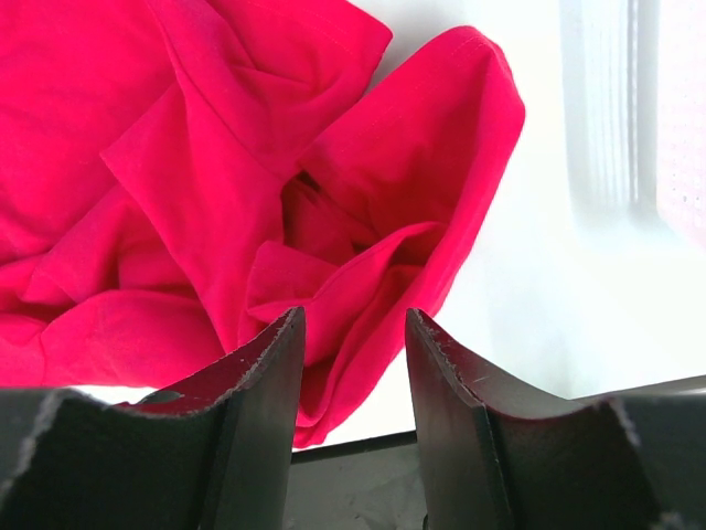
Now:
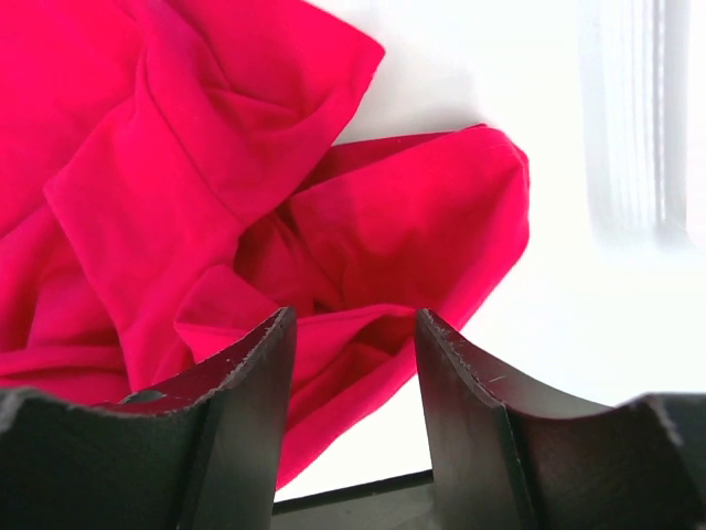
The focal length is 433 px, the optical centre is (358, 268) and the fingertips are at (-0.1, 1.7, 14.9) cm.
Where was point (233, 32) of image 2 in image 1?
[256, 16]
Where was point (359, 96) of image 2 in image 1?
[369, 73]
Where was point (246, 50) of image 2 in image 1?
[268, 32]
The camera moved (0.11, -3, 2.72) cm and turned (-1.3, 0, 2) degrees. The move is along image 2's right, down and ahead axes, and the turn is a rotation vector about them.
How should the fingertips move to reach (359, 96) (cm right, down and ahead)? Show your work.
Match in image 1: (369, 73)
Lens distortion: small
Without the rotation = (369, 73) rotated by (1.3, 0, -2) degrees = (362, 61)
Parallax in y = 61 - 96 = -35 px
Pixels from centre = 61 - 268 = -207 px
Depth = (focal length · move down - pixels from centre · move ahead) / parallax = (433 · (-3) - (-207) · 2.72) / (-35) = (-1299 - (-563.04)) / (-35) = -735.96 / (-35) = 21.0 cm
Right of the camera = (x - centre x) · depth / focal length = (359 - 358) · 21.0 / 433 = 0.0 cm
Down from the camera = (y - centre y) · depth / focal length = (96 - 268) · 21.0 / 433 = -8.3 cm
Offset = (right, down, depth) - fingertips = (0.0, -8.3, 21.0) - (-0.1, 1.7, 14.9) = (0.1, -10.0, 6.1) cm
Between the fingers? no
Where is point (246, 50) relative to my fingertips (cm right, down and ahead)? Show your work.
Match in image 1: (268, 32)
Lens distortion: small
Without the rotation = (268, 32) rotated by (1.3, 0, -2) degrees = (258, 22)
Parallax in y = 22 - 50 = -28 px
Pixels from centre = 22 - 268 = -246 px
Depth = (focal length · move down - pixels from centre · move ahead) / parallax = (433 · (-3) - (-246) · 2.72) / (-28) = (-1299 - (-669.12)) / (-28) = -629.88 / (-28) = 22.5 cm
Right of the camera = (x - centre x) · depth / focal length = (246 - 358) · 22.5 / 433 = -5.8 cm
Down from the camera = (y - centre y) · depth / focal length = (50 - 268) · 22.5 / 433 = -11.3 cm
Offset = (right, down, depth) - fingertips = (-5.8, -11.3, 22.5) - (-0.1, 1.7, 14.9) = (-5.7, -13.0, 7.6) cm
Between the fingers? no
